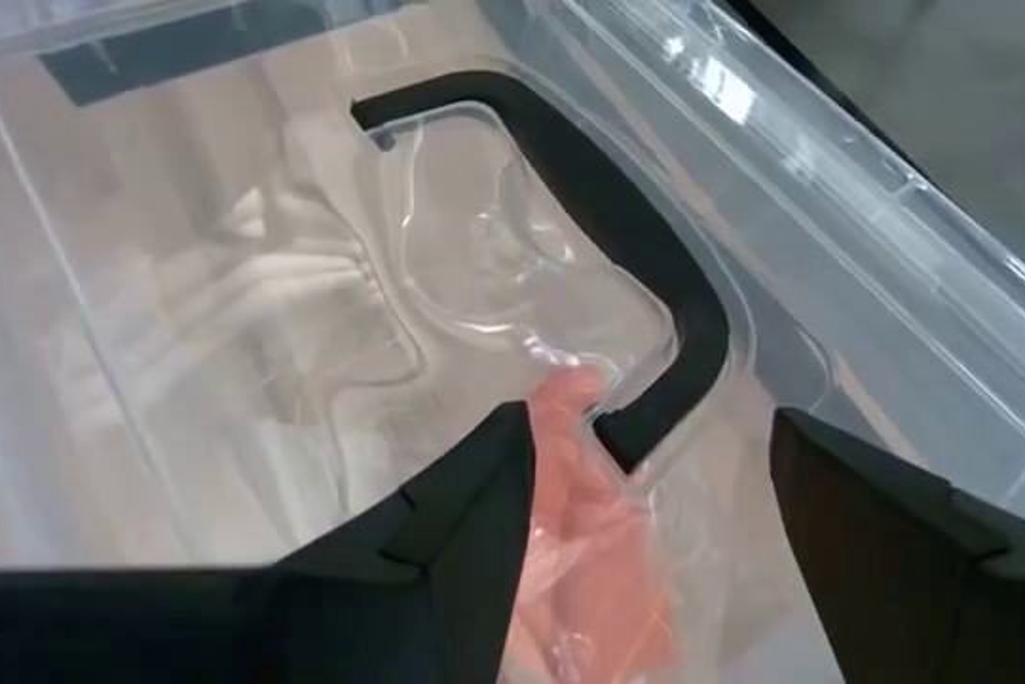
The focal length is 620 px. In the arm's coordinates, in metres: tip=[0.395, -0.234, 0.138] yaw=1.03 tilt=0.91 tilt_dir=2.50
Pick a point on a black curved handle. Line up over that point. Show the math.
Black curved handle: at (615, 227)
Where the gripper would land: (578, 576)
Offset right in the image ≈ 0.017 m
Offset up in the image ≈ 0.164 m
Image right, in the arm's axes = (cos(yaw), sin(yaw)) = (cos(1.03), sin(1.03)) = (0.515, 0.857)
Image up, in the arm's axes = (-sin(yaw), cos(yaw)) = (-0.857, 0.515)
Move = offset right · image right + offset up · image up = 0.017 · (0.515, 0.857) + 0.164 · (-0.857, 0.515) = (-0.132, 0.099) m
Target = tip + move = (0.395, -0.234) + (-0.132, 0.099) = (0.263, -0.135) m
Distance to move = √((-0.132)² + 0.099²) = 0.165 m
Already lined up (within 0.02 m)? 0.165 ≥ 0.02, so no
